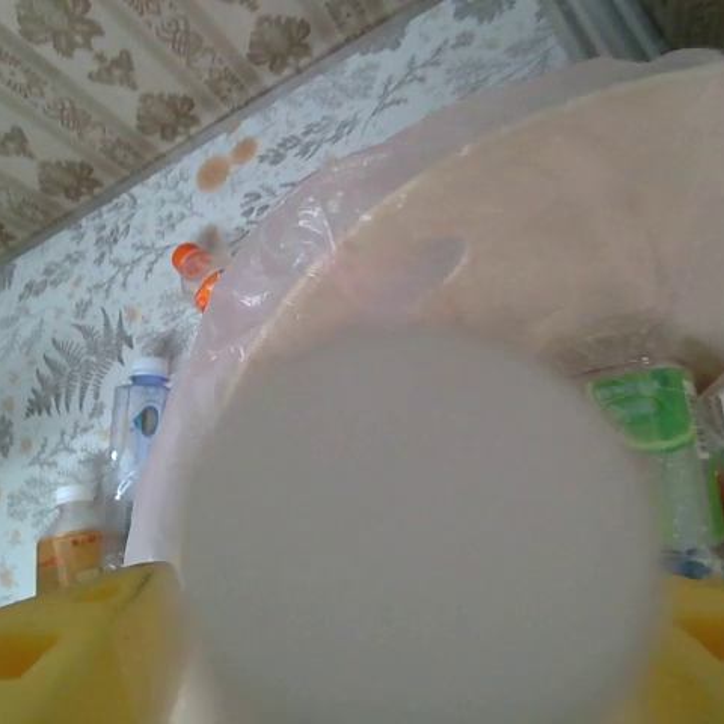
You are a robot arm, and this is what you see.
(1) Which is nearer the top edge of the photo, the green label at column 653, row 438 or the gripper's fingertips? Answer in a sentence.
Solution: The green label at column 653, row 438 is closer to the top edge than the gripper's fingertips.
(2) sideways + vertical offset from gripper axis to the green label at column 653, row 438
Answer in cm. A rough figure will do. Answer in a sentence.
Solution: The sideways and vertical offset from the gripper's axis to the green label at column 653, row 438 is 12cm right and 6cm down.
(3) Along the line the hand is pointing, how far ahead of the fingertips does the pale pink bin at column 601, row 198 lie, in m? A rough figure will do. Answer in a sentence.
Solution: In the gripper's forward direction, the gap from the tips to the pale pink bin at column 601, row 198 measures 0.11m.
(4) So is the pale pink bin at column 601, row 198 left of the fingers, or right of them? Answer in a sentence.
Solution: To reach the pale pink bin at column 601, row 198, the hand has to go right.
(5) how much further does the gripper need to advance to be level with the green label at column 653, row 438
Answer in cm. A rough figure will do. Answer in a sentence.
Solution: Moving straight along its axis, the tool tip reaches the level of the green label at column 653, row 438 after 14cm.
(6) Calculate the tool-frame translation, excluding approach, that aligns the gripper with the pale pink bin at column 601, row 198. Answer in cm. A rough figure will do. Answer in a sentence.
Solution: The alignment correction needed for the pale pink bin at column 601, row 198 in gripper coordinates is 7cm right and 4cm up.
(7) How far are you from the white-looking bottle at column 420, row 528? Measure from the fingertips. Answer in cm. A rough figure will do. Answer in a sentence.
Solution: The distance from the fingertips to the white-looking bottle at column 420, row 528 is 2cm.
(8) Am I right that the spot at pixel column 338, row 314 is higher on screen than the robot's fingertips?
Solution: Yes.
